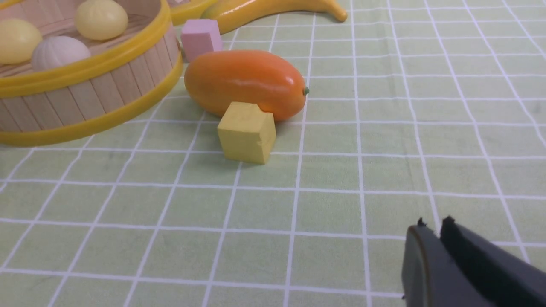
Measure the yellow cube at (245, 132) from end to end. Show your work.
Physical size ≈ 4.8 cm
Opposite edges: (241, 161), (251, 103)
Apparent size = sqrt((251 - 241)^2 + (161 - 103)^2) = 59 px
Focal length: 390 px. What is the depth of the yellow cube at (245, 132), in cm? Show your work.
Distance from the camera = focal length * physical size / apparent size = 390 * 4.8 / 59 = 31.7 cm
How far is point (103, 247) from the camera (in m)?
0.28
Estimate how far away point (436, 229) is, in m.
0.26
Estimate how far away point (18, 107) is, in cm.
33.5
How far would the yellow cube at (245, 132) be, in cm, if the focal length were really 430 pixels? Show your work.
Distance from the camera = focal length * physical size / apparent size = 430 * 4.8 / 59 = 35.0 cm
